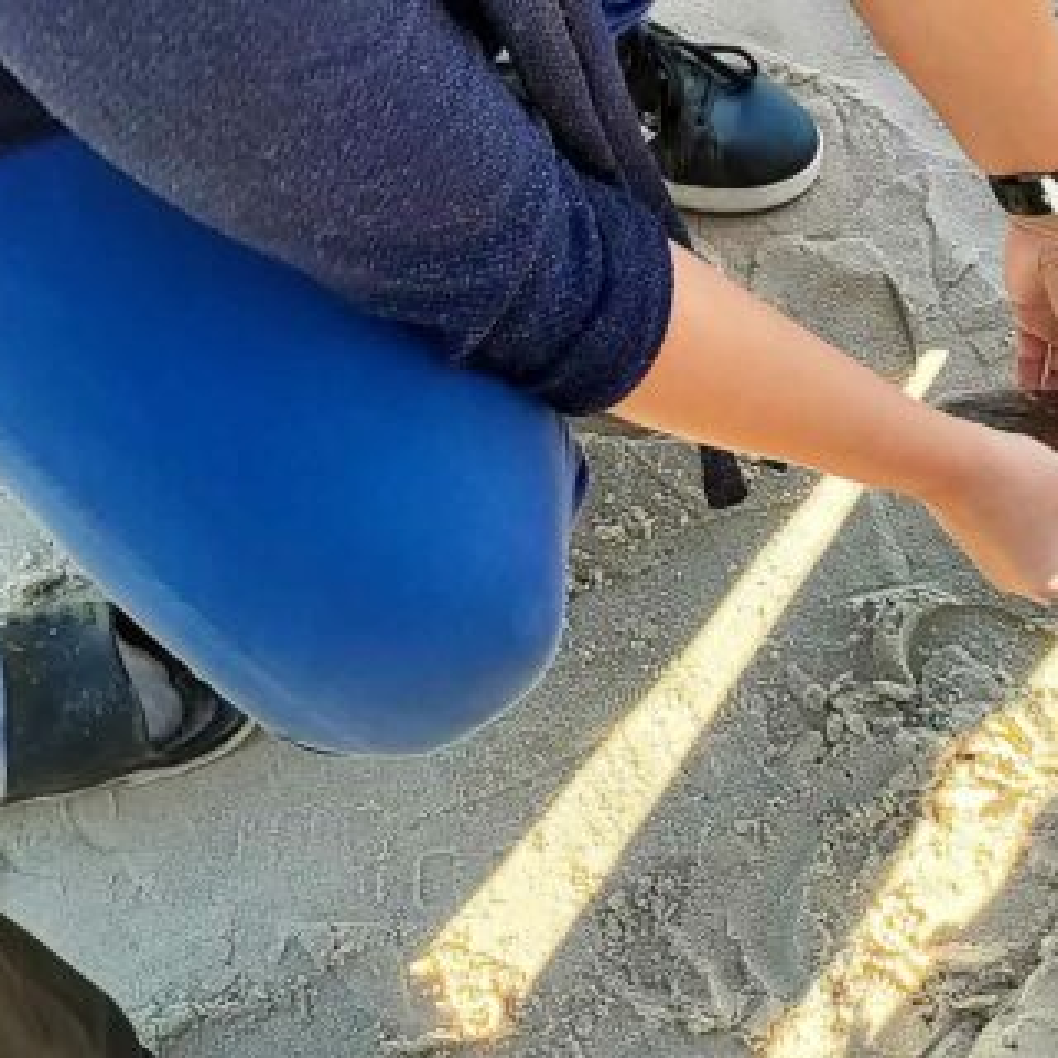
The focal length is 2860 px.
Width of the black sneaker at pixel (719, 123) please. Reply in plain English. The estimated width of the black sneaker at pixel (719, 123) is 0.10 metres.
Looking at this photo, what's the depth of the black sneaker at pixel (719, 123)? Reply in plain English. The black sneaker at pixel (719, 123) sits 1.87 metres from the camera.
How far does the camera sit from the blue denim jeans at pixel (206, 438)? Reply in plain English. Along the camera's viewing axis, the blue denim jeans at pixel (206, 438) is 1.35 metres out.
Can you estimate how far the black sneaker at pixel (719, 123) is from the blue denim jeans at pixel (206, 438)? Reply in plain English. The vector from the blue denim jeans at pixel (206, 438) to the black sneaker at pixel (719, 123) has a length of 0.62 metres.
